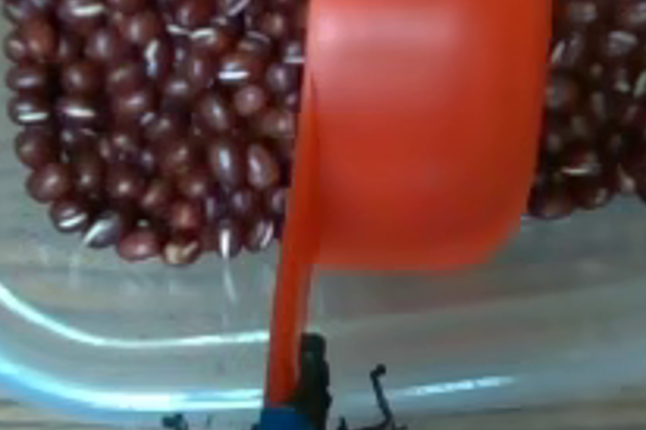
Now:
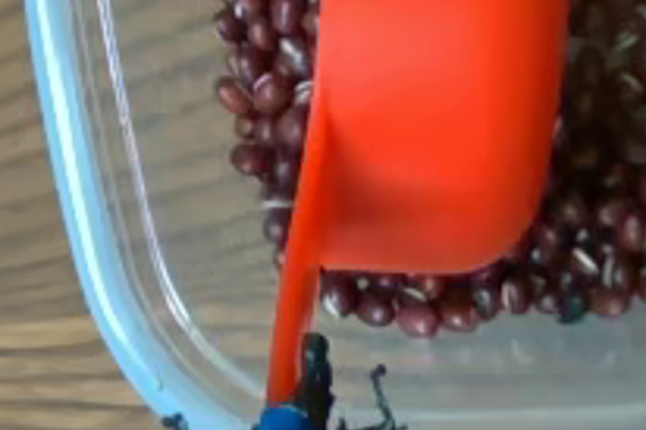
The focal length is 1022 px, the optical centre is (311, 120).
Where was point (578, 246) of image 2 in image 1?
hidden
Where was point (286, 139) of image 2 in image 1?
[55, 62]
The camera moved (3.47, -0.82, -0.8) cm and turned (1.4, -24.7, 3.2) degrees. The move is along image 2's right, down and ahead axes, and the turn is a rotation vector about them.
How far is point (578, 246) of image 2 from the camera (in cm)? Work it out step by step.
Match in image 1: hidden, so can't triangulate
Estimated depth: about 16.6 cm
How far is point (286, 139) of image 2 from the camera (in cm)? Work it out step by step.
Match in image 1: (55, 62)
Lens distortion: small
Without the rotation = (55, 62) rotated by (-1.4, 24.7, -3.2) degrees = (501, 90)
Disparity in x = 501 - 286 = 215 px
Pixels from centre = 501 - 311 = 190 px
Depth = (focal length * move right - pixels from centre * move ahead) / disparity = (1022 * 3.47 - 190 * (-0.8)) / 215 = (3546.34 - (-152)) / 215 = 3698.34 / 215 = 17.2 cm
